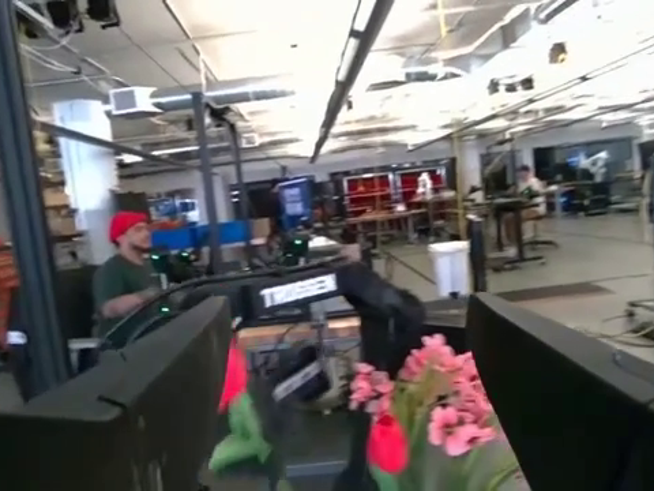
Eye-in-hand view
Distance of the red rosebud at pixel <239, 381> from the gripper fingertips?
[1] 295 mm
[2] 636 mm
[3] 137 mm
[1] 295 mm
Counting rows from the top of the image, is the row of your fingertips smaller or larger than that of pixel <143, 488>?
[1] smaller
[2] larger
[1] smaller
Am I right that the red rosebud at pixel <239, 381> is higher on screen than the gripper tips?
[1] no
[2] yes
[1] no
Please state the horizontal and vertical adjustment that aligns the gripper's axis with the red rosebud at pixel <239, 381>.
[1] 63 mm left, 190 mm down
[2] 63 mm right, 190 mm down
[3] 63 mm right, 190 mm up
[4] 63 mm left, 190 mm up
[1] 63 mm left, 190 mm down
